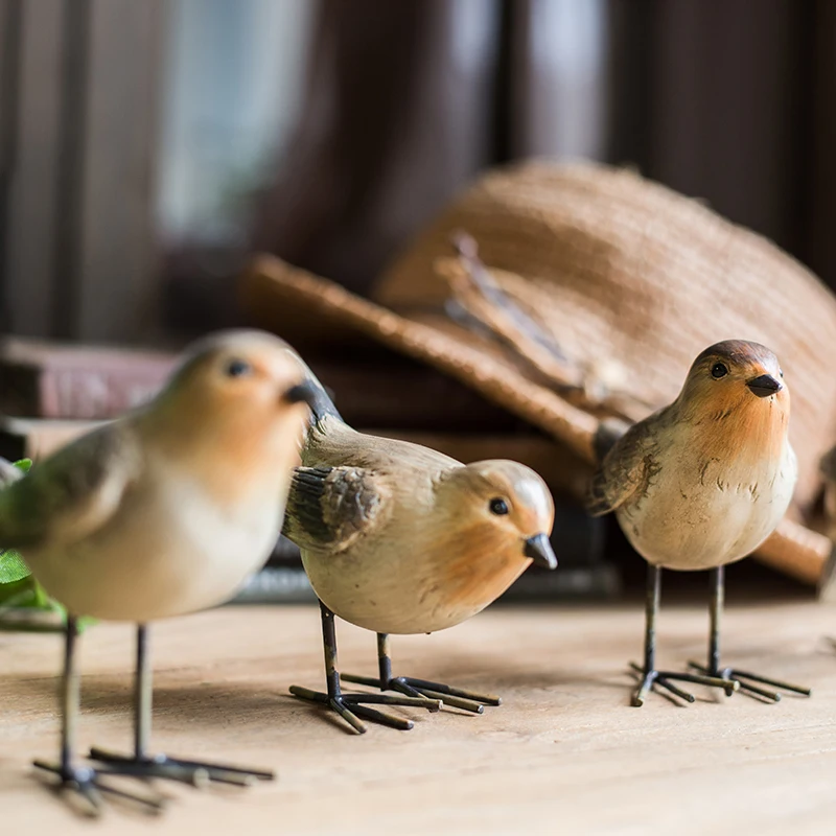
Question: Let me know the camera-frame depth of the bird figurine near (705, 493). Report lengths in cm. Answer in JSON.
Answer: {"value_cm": 54.9}

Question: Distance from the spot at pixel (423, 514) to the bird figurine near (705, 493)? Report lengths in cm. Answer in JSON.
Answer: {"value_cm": 10.6}

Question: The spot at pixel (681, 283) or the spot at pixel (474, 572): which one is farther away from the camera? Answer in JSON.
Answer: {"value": "spot at pixel (681, 283)"}

